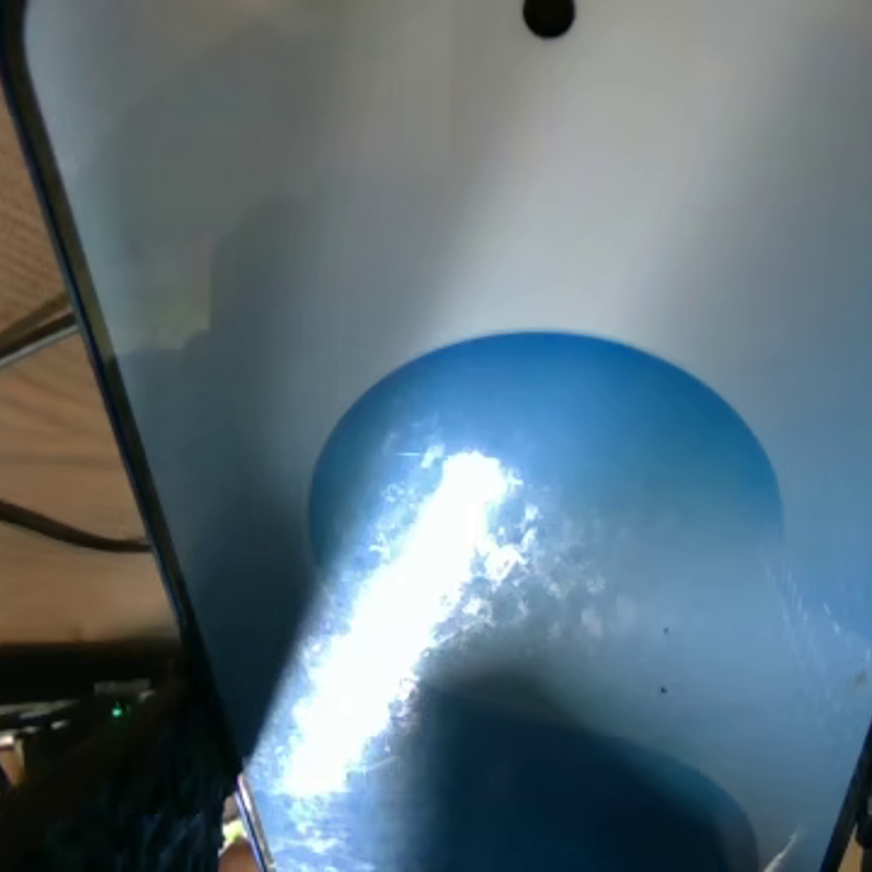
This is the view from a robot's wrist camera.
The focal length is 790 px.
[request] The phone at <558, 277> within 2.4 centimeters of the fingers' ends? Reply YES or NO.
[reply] NO
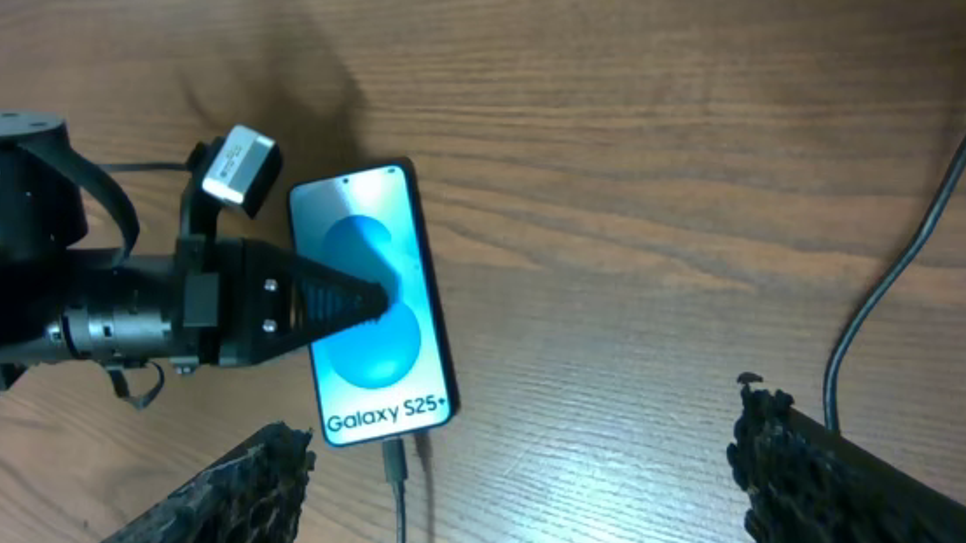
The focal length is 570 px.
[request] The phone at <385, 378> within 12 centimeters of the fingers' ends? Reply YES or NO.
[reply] NO
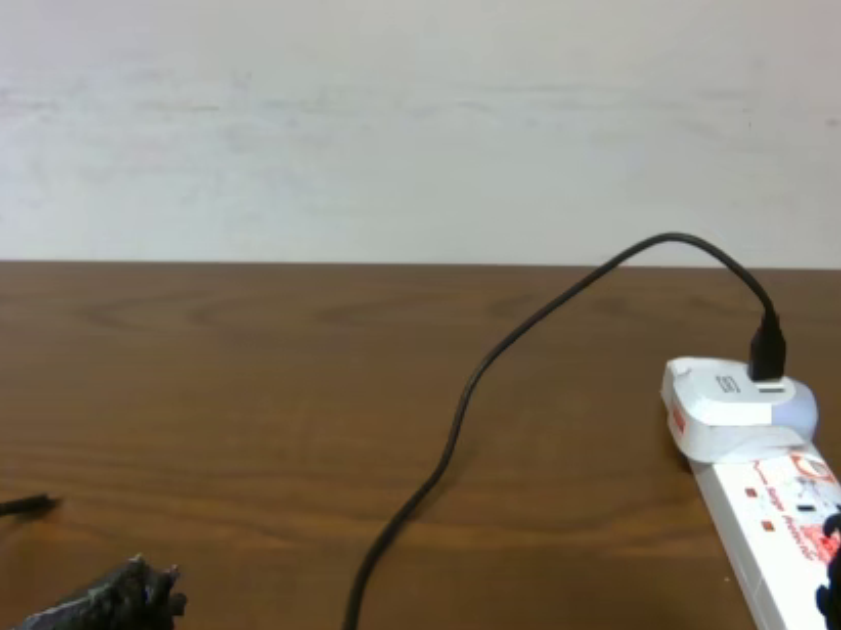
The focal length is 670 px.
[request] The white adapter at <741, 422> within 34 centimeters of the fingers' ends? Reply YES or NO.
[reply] YES
